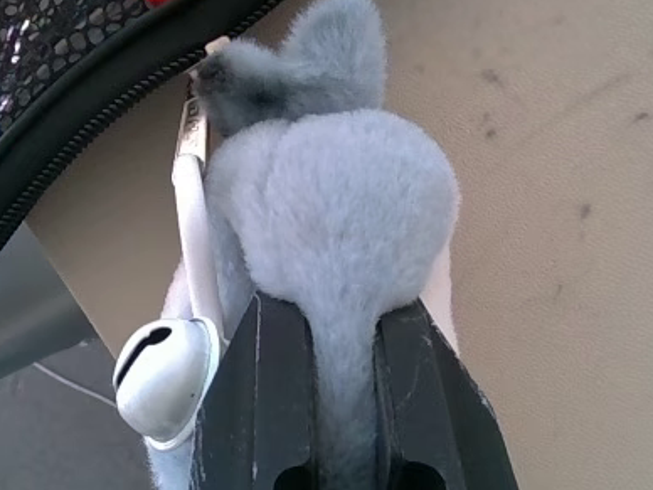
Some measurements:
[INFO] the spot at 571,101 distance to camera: 15.5 cm.
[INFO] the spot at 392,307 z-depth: 9.5 cm.
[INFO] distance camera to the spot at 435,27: 16.0 cm.
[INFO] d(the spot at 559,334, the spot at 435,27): 7.7 cm.
